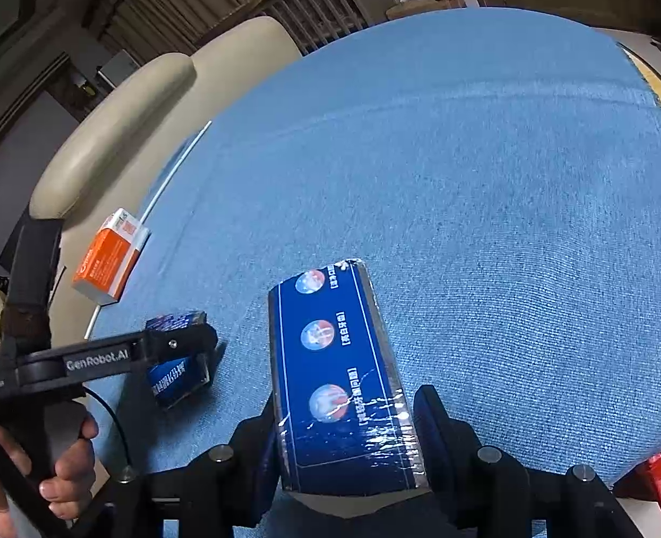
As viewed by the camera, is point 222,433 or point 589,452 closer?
point 589,452

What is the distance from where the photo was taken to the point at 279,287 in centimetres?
13.0

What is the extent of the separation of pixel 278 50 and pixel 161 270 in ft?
2.61

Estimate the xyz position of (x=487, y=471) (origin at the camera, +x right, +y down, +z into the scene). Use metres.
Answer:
(0.038, 0.048, 0.062)

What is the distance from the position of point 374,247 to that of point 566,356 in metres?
0.12

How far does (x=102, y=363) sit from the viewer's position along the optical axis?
138 mm

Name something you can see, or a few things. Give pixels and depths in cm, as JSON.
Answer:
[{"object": "cream sofa", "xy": [130, 139], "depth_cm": 58.7}, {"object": "long dark blue box", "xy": [340, 382], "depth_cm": 9.8}]

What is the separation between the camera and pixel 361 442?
0.276ft

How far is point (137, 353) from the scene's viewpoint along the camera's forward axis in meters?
0.15

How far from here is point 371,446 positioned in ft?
0.27

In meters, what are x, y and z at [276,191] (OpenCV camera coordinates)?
(-0.051, -0.074, 0.305)

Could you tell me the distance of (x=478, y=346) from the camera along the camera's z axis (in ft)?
0.43

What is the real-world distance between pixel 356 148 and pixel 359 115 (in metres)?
0.07

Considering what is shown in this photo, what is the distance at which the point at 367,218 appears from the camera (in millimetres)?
216

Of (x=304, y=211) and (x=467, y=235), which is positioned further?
(x=304, y=211)

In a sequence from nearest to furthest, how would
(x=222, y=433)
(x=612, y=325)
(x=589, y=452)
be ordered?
1. (x=589, y=452)
2. (x=612, y=325)
3. (x=222, y=433)

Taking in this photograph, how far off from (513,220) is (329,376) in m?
0.13

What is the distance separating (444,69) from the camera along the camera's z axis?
0.969ft
